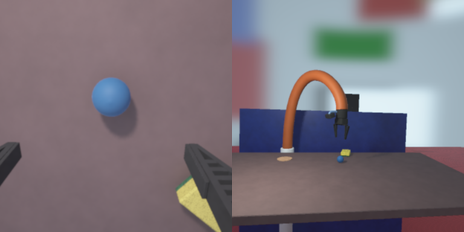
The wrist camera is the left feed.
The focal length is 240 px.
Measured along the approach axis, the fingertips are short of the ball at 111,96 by 10.3 cm.
